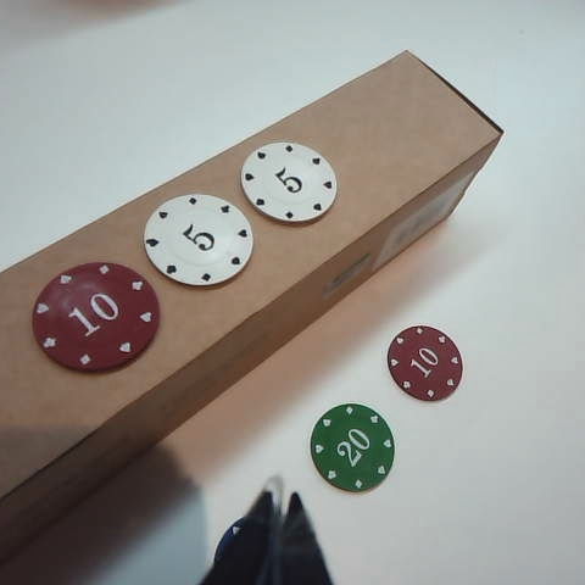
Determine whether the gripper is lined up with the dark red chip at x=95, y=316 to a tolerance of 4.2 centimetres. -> no
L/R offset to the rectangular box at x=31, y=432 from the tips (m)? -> left 0.081 metres
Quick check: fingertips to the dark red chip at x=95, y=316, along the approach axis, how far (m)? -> 0.091 metres
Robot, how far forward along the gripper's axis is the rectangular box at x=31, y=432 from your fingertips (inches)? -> 2.4 inches
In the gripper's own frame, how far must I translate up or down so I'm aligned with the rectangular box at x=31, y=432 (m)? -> down 0.037 metres
